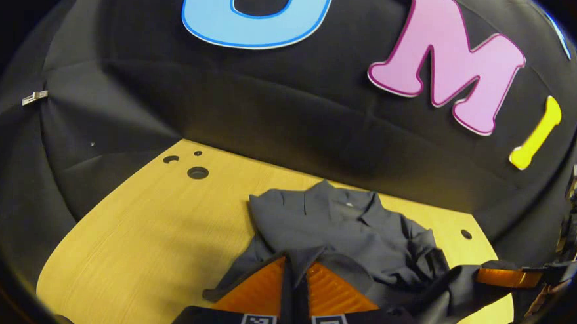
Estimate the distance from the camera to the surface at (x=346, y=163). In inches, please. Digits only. 20.9
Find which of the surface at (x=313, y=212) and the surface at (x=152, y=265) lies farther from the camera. surface at (x=313, y=212)
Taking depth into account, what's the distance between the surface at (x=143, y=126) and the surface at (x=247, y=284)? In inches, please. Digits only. 25.0
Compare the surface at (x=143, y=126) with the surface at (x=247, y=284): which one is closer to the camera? surface at (x=247, y=284)
